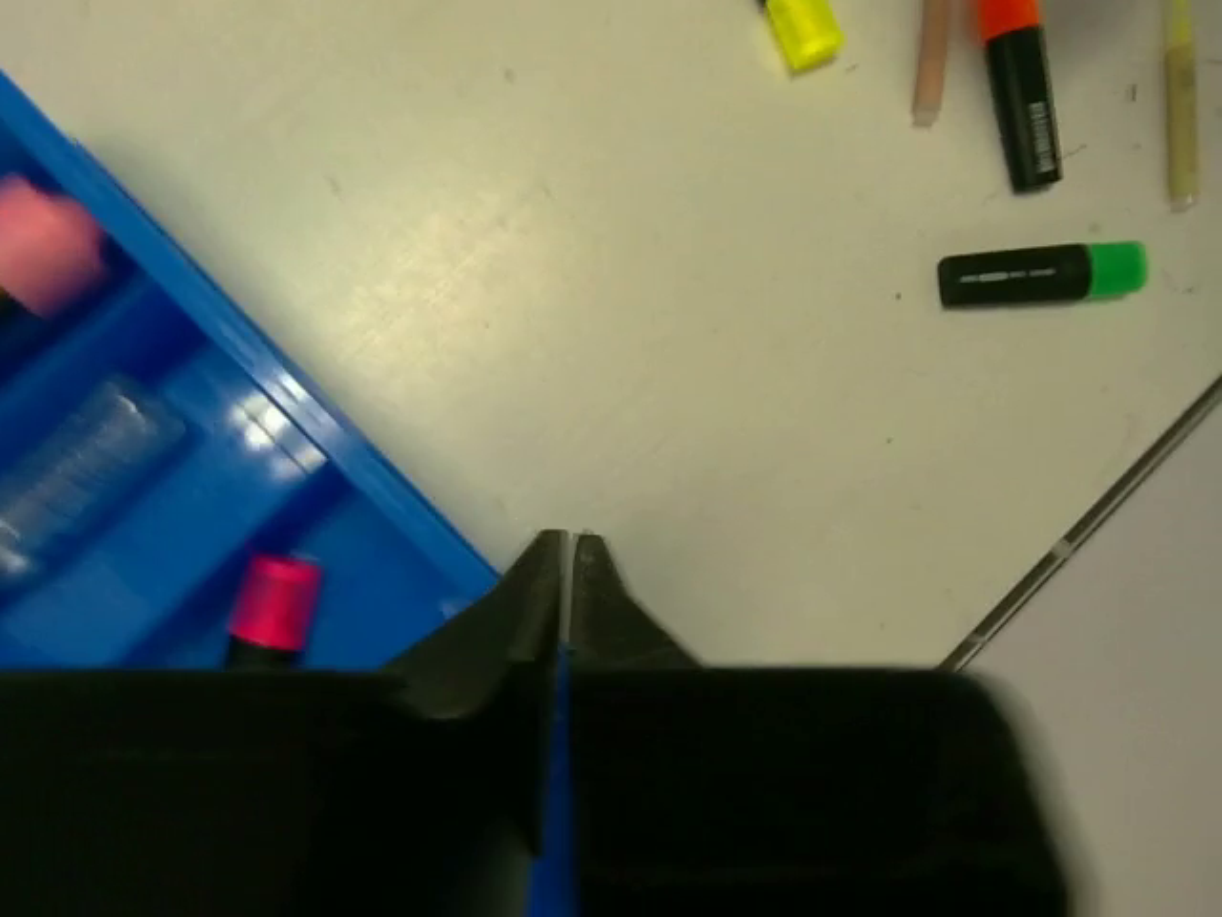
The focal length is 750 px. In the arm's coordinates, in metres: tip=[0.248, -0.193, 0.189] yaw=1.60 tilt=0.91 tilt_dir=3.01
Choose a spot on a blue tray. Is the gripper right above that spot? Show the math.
Blue tray: pixel (273, 476)
Spot straight below the gripper: (502, 508)
Gap right in the image ≈ -0.094 m
Gap up in the image ≈ 0.014 m
Image right, in the arm's axes = (cos(yaw), sin(yaw)) = (cos(1.60), sin(1.60)) = (-0.029, 1.000)
Image up, in the arm's axes = (-sin(yaw), cos(yaw)) = (-1.000, -0.029)
Move = gap right × image right + gap up × image up = -0.094 × (-0.029, 1.000) + 0.014 × (-1.000, -0.029) = (-0.011, -0.094) m
Goal = tip + move = (0.248, -0.193) + (-0.011, -0.094) = (0.237, -0.287) m
Distance to move = √((-0.011)² + (-0.094)²) = 0.095 m
Lined up (within 0.02 m)? 0.095 ≥ 0.02, so no
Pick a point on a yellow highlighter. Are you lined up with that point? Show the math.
Yellow highlighter: pixel (804, 46)
Spot straight below the gripper: (502, 508)
Gap right in the image ≈ 0.132 m
Gap up in the image ≈ 0.207 m
Image right, in the arm's axes = (cos(yaw), sin(yaw)) = (cos(1.60), sin(1.60)) = (-0.029, 1.000)
Image up, in the arm's axes = (-sin(yaw), cos(yaw)) = (-1.000, -0.029)
Move = gap right × image right + gap up × image up = 0.132 × (-0.029, 1.000) + 0.207 × (-1.000, -0.029) = (-0.211, 0.126) m
Goal = tip + move = (0.248, -0.193) + (-0.211, 0.126) = (0.037, -0.067) m
Distance to move = √((-0.211)² + 0.126²) = 0.246 m
Lined up (within 0.02 m)? 0.246 ≥ 0.02, so no
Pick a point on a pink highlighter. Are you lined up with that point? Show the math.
Pink highlighter: pixel (52, 239)
Spot straight below the gripper: (502, 508)
Gap right in the image ≈ -0.156 m
Gap up in the image ≈ 0.094 m
Image right, in the arm's axes = (cos(yaw), sin(yaw)) = (cos(1.60), sin(1.60)) = (-0.029, 1.000)
Image up, in the arm's axes = (-sin(yaw), cos(yaw)) = (-1.000, -0.029)
Move = gap right × image right + gap up × image up = -0.156 × (-0.029, 1.000) + 0.094 × (-1.000, -0.029) = (-0.089, -0.159) m
Goal = tip + move = (0.248, -0.193) + (-0.089, -0.159) = (0.159, -0.352) m
Distance to move = √((-0.089)² + (-0.159)²) = 0.182 m
Lined up (within 0.02 m)? 0.182 ≥ 0.02, so no
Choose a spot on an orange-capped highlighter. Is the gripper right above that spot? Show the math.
Orange-capped highlighter: pixel (1020, 113)
Spot straight below the gripper: (502, 508)
Gap right in the image ≈ 0.244 m
Gap up in the image ≈ 0.189 m
Image right, in the arm's axes = (cos(yaw), sin(yaw)) = (cos(1.60), sin(1.60)) = (-0.029, 1.000)
Image up, in the arm's axes = (-sin(yaw), cos(yaw)) = (-1.000, -0.029)
Move = gap right × image right + gap up × image up = 0.244 × (-0.029, 1.000) + 0.189 × (-1.000, -0.029) = (-0.196, 0.239) m
Goal = tip + move = (0.248, -0.193) + (-0.196, 0.239) = (0.052, 0.046) m
Distance to move = √((-0.196)² + 0.239²) = 0.309 m
Lined up (within 0.02 m)? 0.309 ≥ 0.02, so no
